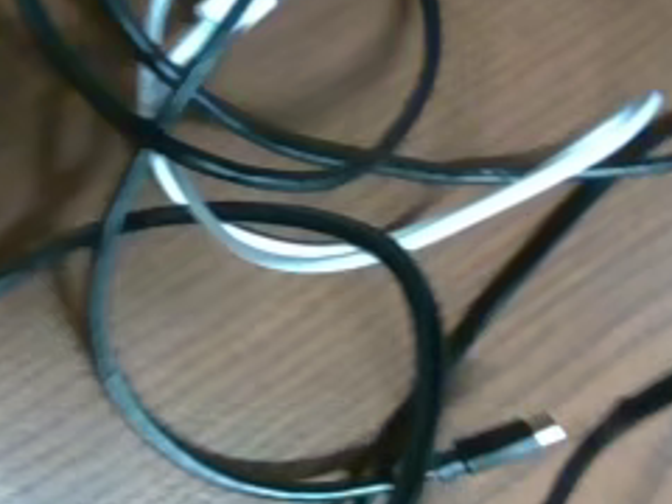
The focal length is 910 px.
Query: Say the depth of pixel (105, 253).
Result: That's 19.6 centimetres.
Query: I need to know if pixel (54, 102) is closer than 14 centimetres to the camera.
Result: no
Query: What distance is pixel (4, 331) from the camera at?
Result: 18.6 centimetres from the camera.
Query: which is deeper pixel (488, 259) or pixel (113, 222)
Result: pixel (488, 259)
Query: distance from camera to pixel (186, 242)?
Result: I'd estimate 20.7 centimetres.
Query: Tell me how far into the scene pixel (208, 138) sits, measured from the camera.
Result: Maybe 21.1 centimetres.
